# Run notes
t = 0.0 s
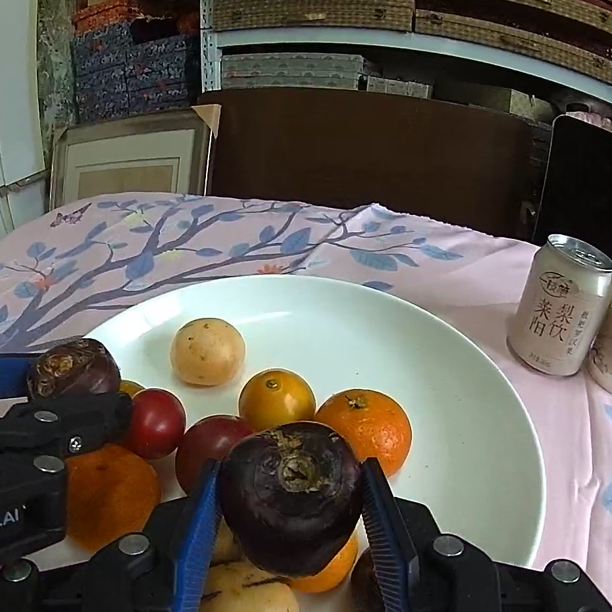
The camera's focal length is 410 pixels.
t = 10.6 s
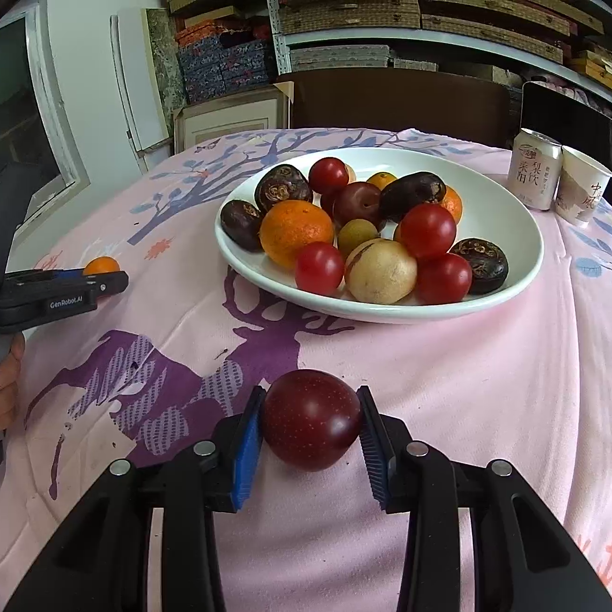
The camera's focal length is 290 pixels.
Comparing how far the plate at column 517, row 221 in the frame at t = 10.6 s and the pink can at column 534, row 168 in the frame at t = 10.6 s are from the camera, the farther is the pink can.
